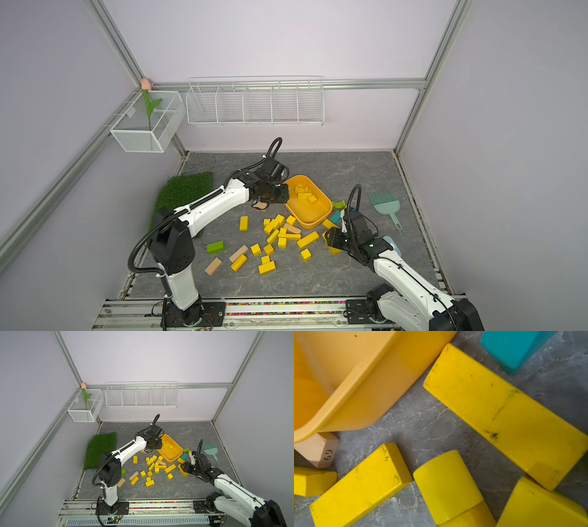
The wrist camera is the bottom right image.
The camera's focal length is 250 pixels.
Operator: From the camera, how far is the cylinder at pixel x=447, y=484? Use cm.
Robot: Its depth is about 13 centimetres.
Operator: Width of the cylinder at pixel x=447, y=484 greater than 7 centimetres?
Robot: No
